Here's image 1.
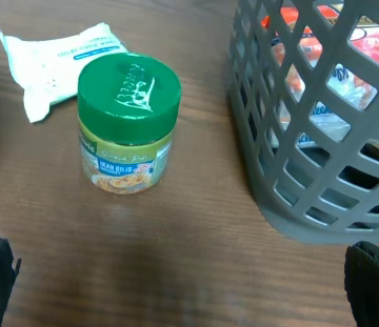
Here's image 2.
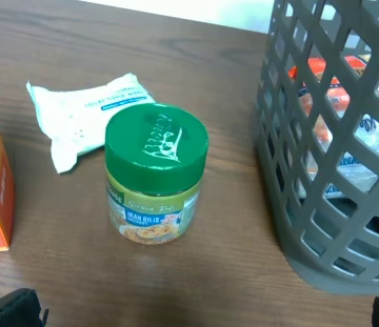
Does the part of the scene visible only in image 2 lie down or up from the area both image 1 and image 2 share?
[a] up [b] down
[a]
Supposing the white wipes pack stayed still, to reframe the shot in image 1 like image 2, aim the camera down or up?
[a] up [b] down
[a]
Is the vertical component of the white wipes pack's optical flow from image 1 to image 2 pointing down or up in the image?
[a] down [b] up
[a]
